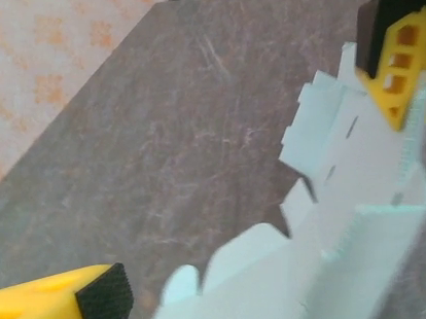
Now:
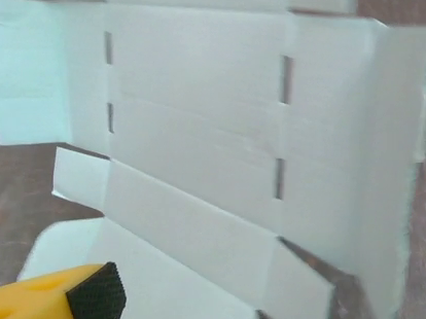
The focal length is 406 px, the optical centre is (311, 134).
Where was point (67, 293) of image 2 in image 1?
on the gripper
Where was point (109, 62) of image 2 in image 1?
moved
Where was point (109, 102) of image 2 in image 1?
moved
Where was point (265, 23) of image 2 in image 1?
moved
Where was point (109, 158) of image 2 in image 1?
moved
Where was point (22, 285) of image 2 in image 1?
on the gripper
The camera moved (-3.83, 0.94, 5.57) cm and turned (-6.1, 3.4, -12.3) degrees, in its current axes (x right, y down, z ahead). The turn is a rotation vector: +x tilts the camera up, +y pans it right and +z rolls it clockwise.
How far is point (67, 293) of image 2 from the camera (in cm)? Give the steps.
In image 1: it moves with the camera, so can't triangulate
Depth: about 7.5 cm
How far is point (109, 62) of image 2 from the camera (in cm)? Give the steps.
In image 1: it moved, so can't triangulate
Depth: about 24.5 cm
